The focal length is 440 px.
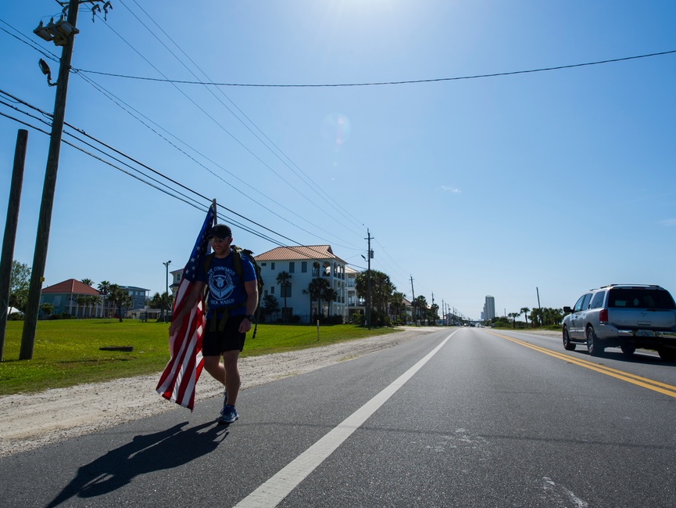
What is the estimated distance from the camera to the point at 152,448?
343 cm

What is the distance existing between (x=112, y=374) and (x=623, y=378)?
9.09m

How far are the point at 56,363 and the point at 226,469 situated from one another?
9.49m

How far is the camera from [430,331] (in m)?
52.8

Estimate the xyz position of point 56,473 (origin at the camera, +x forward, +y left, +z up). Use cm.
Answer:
(291, 186, -145)

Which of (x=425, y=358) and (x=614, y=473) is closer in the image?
(x=614, y=473)

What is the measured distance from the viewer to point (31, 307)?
1202 cm

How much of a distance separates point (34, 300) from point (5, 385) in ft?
20.5

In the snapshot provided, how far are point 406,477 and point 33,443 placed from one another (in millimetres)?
3143

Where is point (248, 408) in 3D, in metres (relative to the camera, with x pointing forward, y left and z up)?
(4.90, 1.00, -1.73)

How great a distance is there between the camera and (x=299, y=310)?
7107cm

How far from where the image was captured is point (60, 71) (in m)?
12.8

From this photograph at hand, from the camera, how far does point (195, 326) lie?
184 inches

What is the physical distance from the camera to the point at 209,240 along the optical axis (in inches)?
202

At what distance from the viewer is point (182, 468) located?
293 centimetres

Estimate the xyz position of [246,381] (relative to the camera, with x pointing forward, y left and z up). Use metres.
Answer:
(7.35, 1.53, -2.14)

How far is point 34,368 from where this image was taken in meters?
9.17

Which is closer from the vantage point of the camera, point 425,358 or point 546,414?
point 546,414

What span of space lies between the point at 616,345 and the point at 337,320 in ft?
191

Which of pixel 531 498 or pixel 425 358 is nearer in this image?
pixel 531 498

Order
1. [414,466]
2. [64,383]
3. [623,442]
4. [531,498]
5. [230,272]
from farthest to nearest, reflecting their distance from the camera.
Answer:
1. [64,383]
2. [230,272]
3. [623,442]
4. [414,466]
5. [531,498]

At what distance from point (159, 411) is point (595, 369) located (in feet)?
26.9

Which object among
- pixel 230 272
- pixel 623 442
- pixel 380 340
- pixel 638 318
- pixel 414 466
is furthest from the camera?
pixel 380 340
